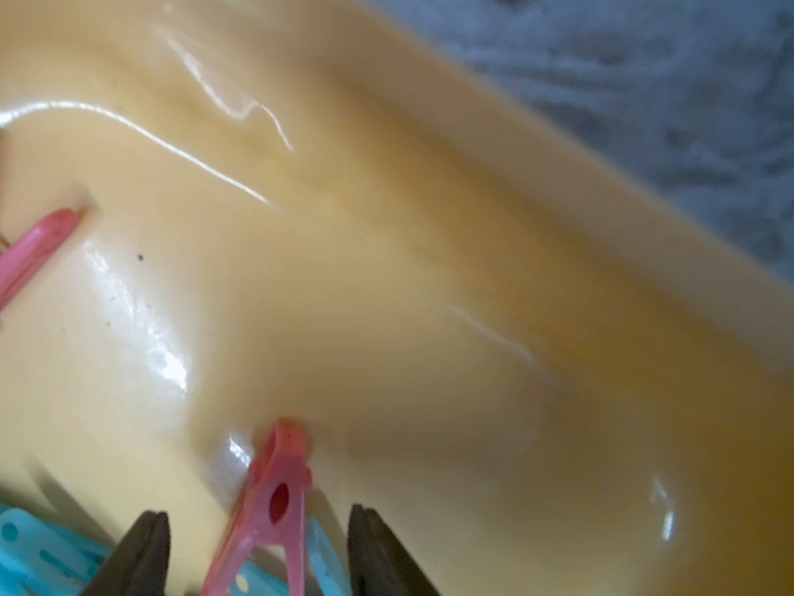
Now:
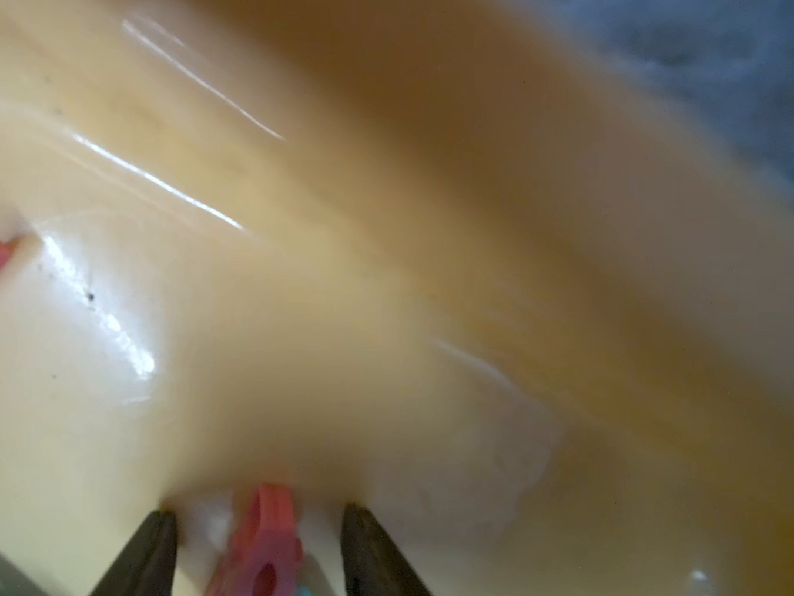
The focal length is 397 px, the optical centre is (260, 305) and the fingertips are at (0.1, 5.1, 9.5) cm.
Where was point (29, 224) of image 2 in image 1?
[94, 198]
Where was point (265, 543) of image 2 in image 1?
[280, 467]
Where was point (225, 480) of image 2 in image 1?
[250, 412]
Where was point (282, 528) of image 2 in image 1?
[295, 456]
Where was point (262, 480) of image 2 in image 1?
[281, 414]
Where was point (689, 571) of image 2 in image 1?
[653, 491]
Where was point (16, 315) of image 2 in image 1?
[80, 272]
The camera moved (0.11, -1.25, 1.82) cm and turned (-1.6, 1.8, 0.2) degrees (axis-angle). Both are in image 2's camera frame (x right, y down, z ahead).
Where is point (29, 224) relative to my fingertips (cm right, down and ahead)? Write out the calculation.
Same point in image 1: (94, 198)
Lens distortion: small
With the camera's turn undone = (94, 198) rotated by (1.6, -1.8, -0.2) degrees = (77, 185)
Shift in x = 77 - 29 = 48 px
Pixels from centre = 77 - 260 = -183 px
Depth = (focal length * move right - pixels from centre * move ahead) / shift = (397 * 0.11 - (-183) * 1.82) / 48 = (43.67 - (-333.06)) / 48 = 376.73 / 48 = 7.8 cm
Right of the camera = (x - centre x) * depth / focal length = (29 - 260) * 7.8 / 397 = -4.5 cm
Down from the camera = (y - centre y) * depth / focal length = (224 - 305) * 7.8 / 397 = -1.6 cm
From the fingertips = (right, down, depth) - fingertips = (-4.5, -1.6, 7.8) - (0.1, 5.1, 9.5) = (-4.6, -6.7, -1.7) cm
Would closing now pinch that exact spot? no
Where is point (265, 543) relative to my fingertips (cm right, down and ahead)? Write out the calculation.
Same point in image 1: (280, 467)
Lens distortion: small
With the camera's turn undone = (280, 467) rotated by (1.6, -1.8, -0.2) degrees = (268, 454)
Shift in y = 454 - 543 = -89 px
Pixels from centre = 454 - 305 = 149 px
Depth = (focal length * move down - pixels from centre * move ahead) / shift = (397 * (-1.25) - 149 * 1.82) / (-89) = (-496.25 - 271.18) / (-89) = -767.43 / (-89) = 8.6 cm
Right of the camera ~ 0.1 cm
Down from the camera ~ 4.8 cm
From the fingertips = (right, down, depth) - fingertips = (0.1, 4.8, 8.6) - (0.1, 5.1, 9.5) = (0.0, -0.3, -0.9) cm
Would closing now pinch that exact spot? yes
